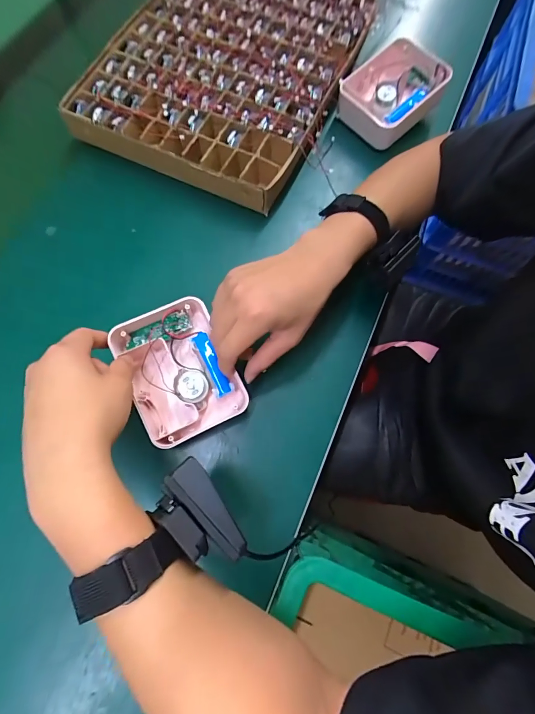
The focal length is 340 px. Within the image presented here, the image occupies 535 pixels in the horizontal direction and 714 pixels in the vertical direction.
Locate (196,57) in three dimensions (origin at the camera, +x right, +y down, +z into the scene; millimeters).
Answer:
(-95, -405, 462)

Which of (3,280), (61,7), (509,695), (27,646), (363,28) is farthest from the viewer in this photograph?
(61,7)

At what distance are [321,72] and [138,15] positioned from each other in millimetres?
268

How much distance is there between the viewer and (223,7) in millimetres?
490

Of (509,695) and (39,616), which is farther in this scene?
(39,616)

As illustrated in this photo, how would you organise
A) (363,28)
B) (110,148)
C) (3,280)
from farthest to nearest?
(363,28) → (110,148) → (3,280)

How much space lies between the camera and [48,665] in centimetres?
29.8

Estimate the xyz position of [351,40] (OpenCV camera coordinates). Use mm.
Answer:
(123, -465, 503)

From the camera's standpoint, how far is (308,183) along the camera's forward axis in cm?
45.5

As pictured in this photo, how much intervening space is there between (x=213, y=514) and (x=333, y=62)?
0.588m

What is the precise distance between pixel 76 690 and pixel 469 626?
327 mm

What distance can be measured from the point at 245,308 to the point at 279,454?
0.560 ft

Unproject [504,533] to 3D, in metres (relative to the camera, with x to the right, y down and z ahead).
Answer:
(0.153, 0.114, 0.221)

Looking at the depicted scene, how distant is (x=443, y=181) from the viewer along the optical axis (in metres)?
0.365

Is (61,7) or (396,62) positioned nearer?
(396,62)

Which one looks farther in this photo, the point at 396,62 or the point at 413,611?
the point at 396,62

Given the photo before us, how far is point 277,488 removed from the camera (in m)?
0.352

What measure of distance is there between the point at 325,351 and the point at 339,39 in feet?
1.532

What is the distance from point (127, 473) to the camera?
1.046 ft

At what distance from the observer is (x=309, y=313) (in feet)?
0.993

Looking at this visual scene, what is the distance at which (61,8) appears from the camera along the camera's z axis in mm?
669

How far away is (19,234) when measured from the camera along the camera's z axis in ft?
1.380

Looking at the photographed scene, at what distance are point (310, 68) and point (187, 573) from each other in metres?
0.595
